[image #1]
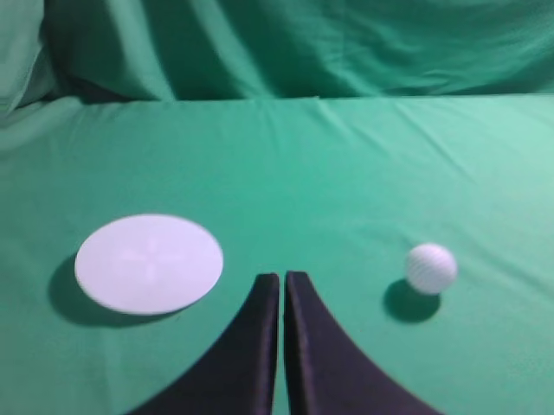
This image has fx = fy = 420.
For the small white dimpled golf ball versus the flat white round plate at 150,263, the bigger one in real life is the flat white round plate.
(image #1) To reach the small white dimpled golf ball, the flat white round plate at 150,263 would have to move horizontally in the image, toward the right.
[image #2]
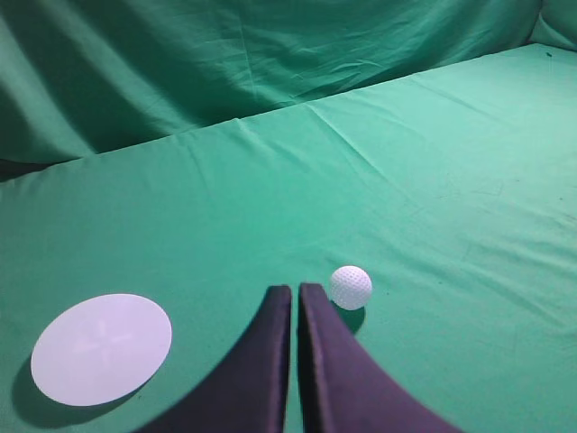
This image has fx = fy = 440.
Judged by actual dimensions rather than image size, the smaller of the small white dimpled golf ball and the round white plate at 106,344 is the small white dimpled golf ball.
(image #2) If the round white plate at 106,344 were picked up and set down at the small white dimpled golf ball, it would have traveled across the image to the right.
